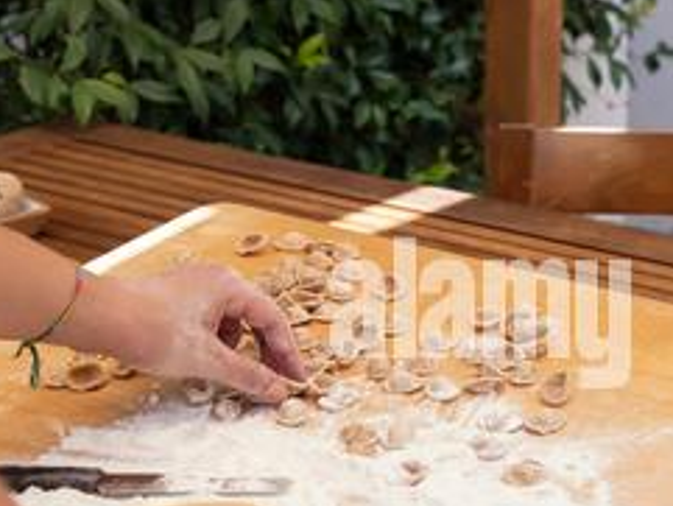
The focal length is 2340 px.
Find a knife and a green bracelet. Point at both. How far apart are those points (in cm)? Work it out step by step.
Knife: pixel (129, 482), depth ≈ 133.8 cm
Green bracelet: pixel (48, 331), depth ≈ 140.9 cm
Gap across the image ≈ 10.5 cm
Depth gap = 140.9 − 133.8 = 7.1 cm
Total distance = √(gap across the image² + depth gap²) = √(10.5² + 7.1²) = 12.7 cm
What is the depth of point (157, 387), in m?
1.46
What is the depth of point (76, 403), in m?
1.44
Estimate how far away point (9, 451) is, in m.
1.38
